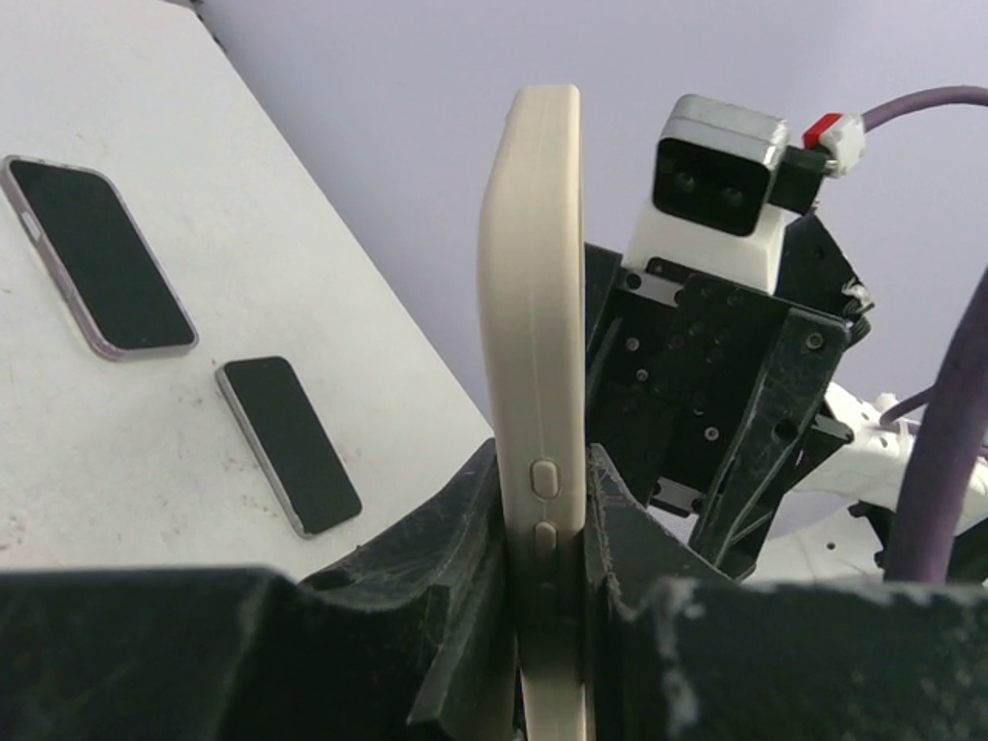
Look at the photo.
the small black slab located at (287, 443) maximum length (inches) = 5.7
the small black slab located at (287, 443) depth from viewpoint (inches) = 20.0
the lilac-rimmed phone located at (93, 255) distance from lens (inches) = 17.3
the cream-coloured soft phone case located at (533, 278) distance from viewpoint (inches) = 2.9
